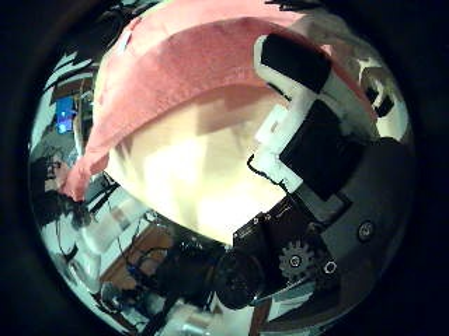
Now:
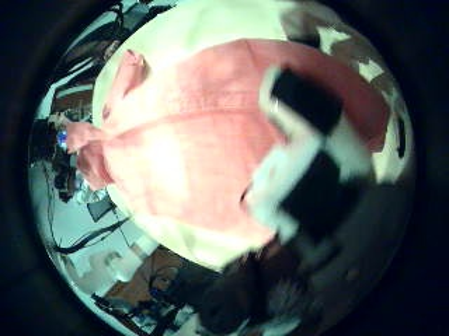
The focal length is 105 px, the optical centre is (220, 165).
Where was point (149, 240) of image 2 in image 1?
[135, 203]
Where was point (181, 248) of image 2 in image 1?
[169, 197]
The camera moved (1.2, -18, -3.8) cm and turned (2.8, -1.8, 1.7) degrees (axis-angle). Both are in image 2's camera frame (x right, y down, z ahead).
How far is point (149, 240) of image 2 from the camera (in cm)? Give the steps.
In image 1: (135, 203)
Lens distortion: too large to triangulate
Estimated depth ≈ 36.4 cm
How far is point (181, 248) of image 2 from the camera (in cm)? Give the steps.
In image 1: (169, 197)
Lens distortion: too large to triangulate
Estimated depth ≈ 27.7 cm
